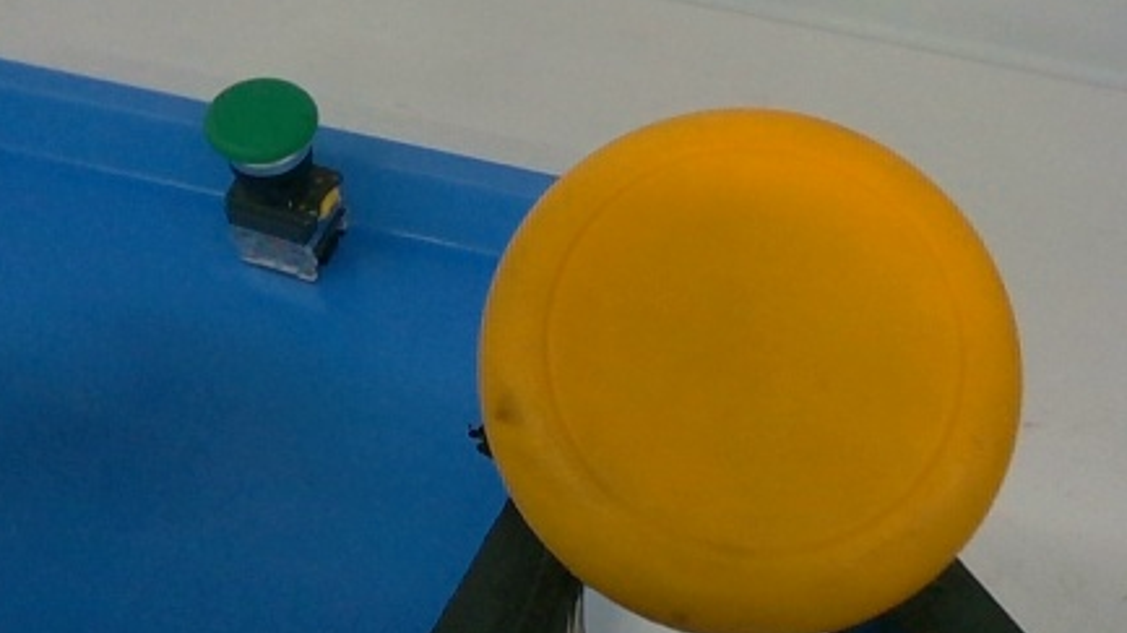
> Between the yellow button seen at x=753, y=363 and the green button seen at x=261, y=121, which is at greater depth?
green button
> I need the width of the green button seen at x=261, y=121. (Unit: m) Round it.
0.04
